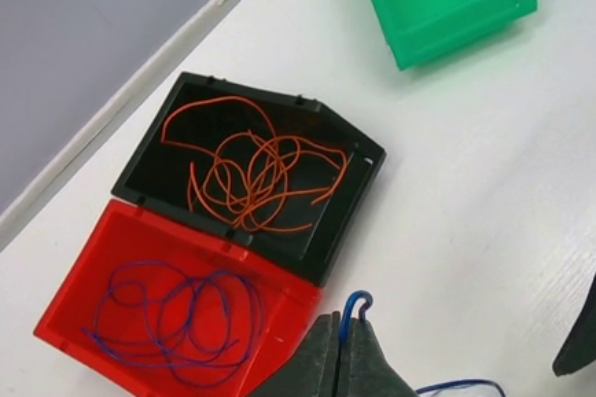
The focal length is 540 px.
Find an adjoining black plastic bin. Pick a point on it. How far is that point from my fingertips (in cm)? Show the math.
Where the fingertips would meet: pixel (345, 326), depth ~ 14.9 cm
Adjoining black plastic bin: pixel (153, 183), depth ~ 43.3 cm
Forward = object depth - fingertip depth = 43.3 - 14.9 = 28.4 cm
Right of the fingertips ~ -16.7 cm
Down from the fingertips ~ -8.4 cm
Straight-line distance = sqrt(forward**2 + right**2 + down**2) = sqrt(28.4**2 + (-16.7)**2 + (-8.4)**2) = 34.0 cm
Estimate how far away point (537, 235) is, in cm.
39.1
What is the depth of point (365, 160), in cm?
41.3
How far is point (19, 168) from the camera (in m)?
0.561
